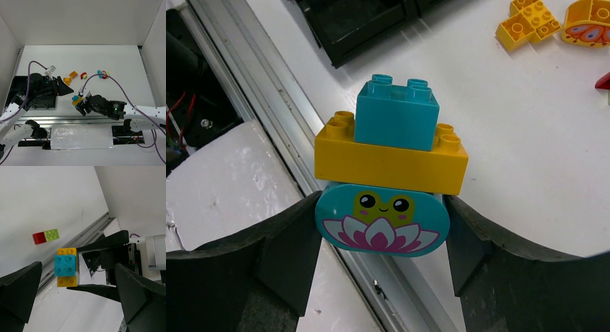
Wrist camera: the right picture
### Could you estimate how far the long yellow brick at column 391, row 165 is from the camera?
113 mm

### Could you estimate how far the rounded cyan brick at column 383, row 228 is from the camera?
126 mm

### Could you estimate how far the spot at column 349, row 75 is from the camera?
348 mm

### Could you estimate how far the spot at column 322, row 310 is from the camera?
284 mm

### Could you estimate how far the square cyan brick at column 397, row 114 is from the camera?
106 mm

